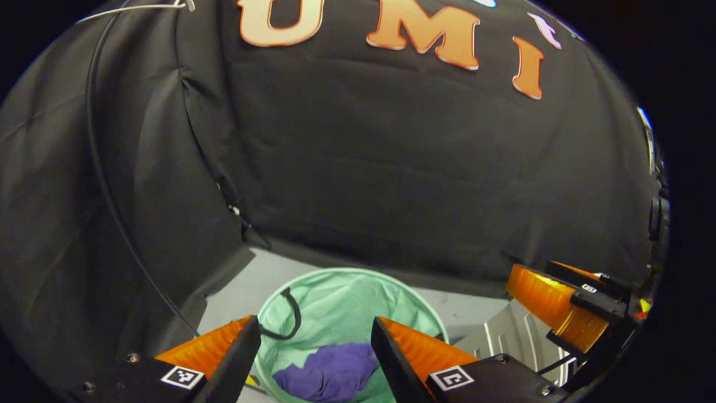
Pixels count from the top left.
### What's the distance to the surface at x=485, y=193 from the camera position?
~682 mm.

### What's the distance to the surface at x=257, y=116 from the camera position?
~682 mm.

### What's the distance to the surface at x=277, y=139 from the camera position?
~712 mm.

### What's the distance to the surface at x=245, y=115 from the camera position?
~685 mm.

